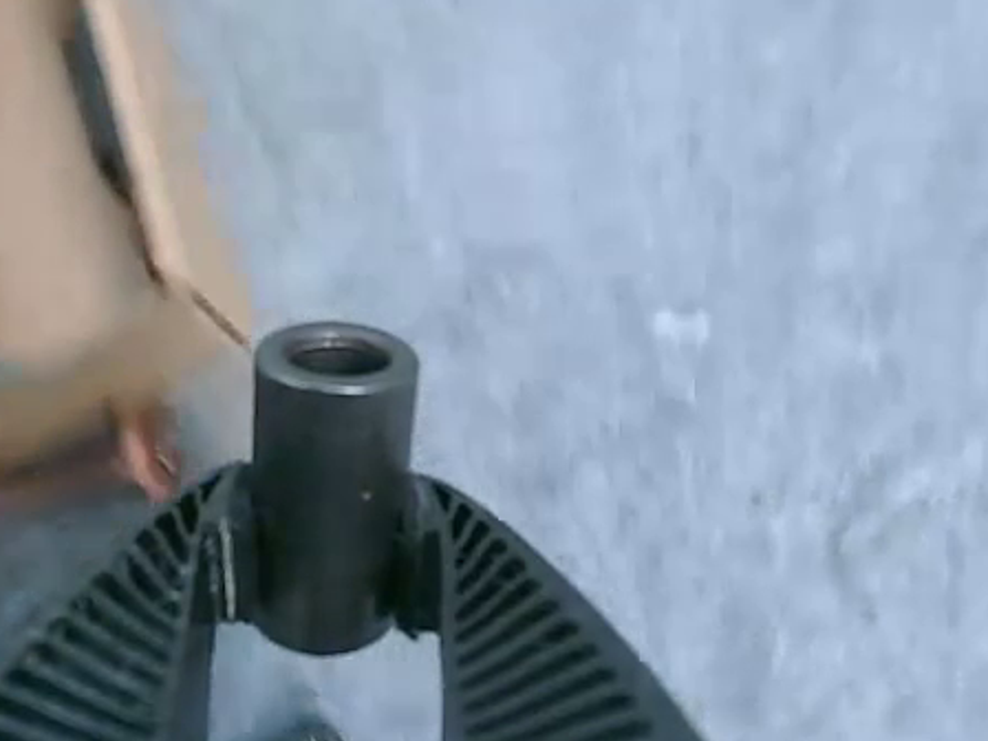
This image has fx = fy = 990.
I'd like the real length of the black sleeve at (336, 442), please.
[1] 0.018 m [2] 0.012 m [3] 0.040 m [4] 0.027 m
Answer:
[3] 0.040 m
